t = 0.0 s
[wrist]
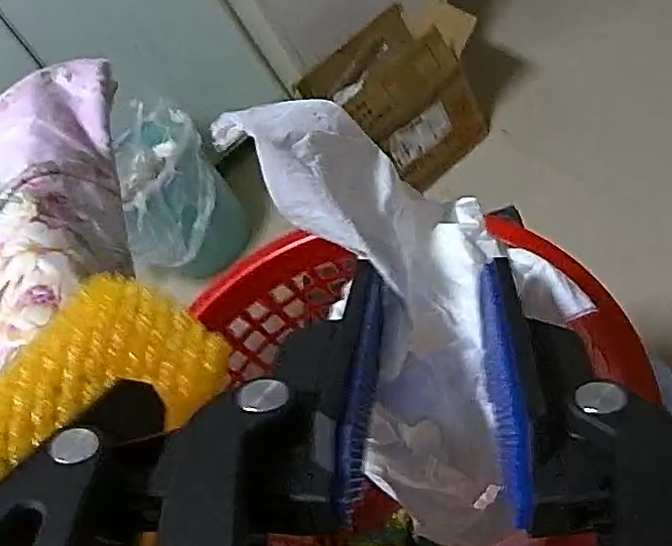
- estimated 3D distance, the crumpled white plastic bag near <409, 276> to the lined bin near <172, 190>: 105.5 cm
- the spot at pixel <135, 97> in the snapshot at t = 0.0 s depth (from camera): 122.0 cm
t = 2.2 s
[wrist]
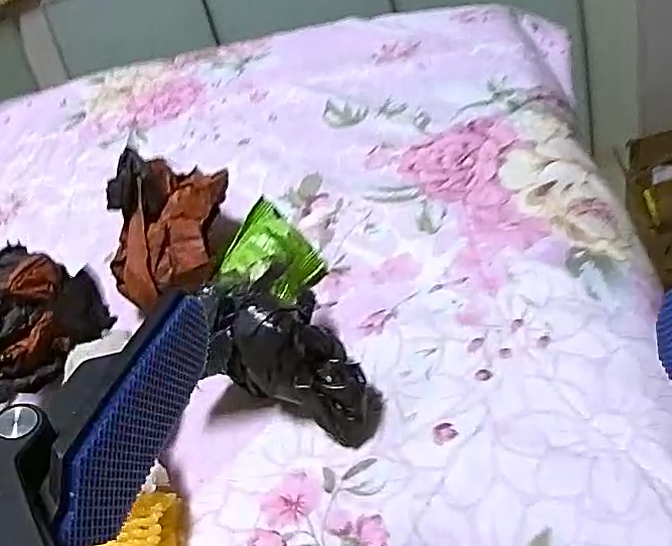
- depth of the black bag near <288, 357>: 22.7 cm
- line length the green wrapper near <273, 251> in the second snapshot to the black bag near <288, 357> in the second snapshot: 8.0 cm
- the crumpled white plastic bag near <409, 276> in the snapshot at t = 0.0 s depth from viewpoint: 11.5 cm
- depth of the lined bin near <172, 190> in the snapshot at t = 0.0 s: 111.1 cm
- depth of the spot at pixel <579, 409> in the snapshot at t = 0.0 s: 7.3 cm
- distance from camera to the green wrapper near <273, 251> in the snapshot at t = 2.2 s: 29.5 cm
